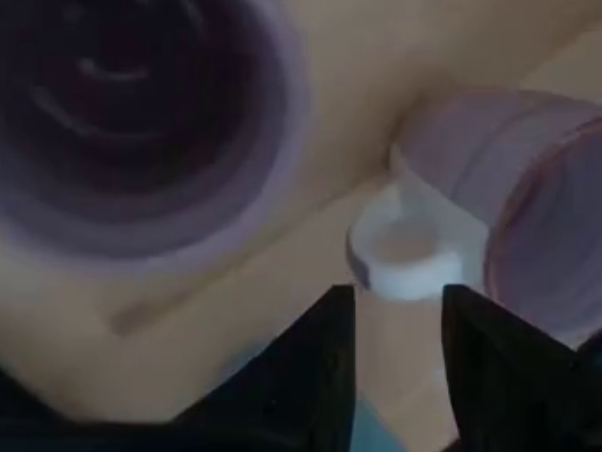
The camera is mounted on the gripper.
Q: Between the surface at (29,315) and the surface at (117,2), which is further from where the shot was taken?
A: The surface at (29,315)
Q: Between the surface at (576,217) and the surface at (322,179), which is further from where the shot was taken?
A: The surface at (322,179)
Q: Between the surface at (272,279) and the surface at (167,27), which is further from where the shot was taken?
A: The surface at (272,279)
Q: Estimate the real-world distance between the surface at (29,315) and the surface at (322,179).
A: 13.9 cm
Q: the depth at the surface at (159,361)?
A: 28.5 cm
